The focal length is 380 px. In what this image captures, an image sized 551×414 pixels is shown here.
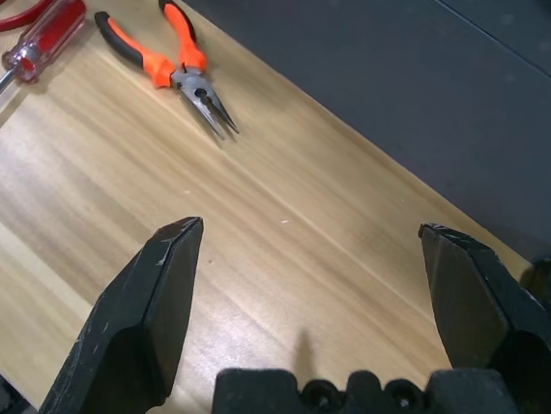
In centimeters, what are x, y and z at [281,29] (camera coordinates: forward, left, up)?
(31.5, -0.5, 14.5)

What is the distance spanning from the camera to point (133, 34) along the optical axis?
34.6 cm

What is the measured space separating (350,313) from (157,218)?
0.491 ft

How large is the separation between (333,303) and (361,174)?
114 millimetres

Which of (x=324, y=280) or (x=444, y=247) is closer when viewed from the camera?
(x=444, y=247)

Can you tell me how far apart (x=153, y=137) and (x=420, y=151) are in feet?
0.699

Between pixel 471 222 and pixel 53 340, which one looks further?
pixel 471 222

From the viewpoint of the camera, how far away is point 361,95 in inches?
12.19

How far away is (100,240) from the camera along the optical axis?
0.252 m

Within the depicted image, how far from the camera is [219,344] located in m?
0.238

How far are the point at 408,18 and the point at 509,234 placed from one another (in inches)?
7.47

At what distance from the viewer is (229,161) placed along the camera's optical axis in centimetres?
30.3

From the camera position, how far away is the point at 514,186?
0.278 metres

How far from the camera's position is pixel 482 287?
3.50 inches

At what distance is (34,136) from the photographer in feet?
0.911

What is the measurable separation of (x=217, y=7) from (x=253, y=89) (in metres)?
0.080

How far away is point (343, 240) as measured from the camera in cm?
28.9

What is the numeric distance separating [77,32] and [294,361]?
12.69 inches

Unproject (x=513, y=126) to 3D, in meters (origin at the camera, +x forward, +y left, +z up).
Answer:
(0.248, -0.156, 0.053)

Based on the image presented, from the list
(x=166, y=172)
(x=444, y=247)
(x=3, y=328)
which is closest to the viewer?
(x=444, y=247)

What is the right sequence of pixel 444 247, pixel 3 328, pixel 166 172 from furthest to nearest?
1. pixel 166 172
2. pixel 3 328
3. pixel 444 247

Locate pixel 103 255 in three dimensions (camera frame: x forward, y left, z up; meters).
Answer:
(0.248, 0.111, -0.031)
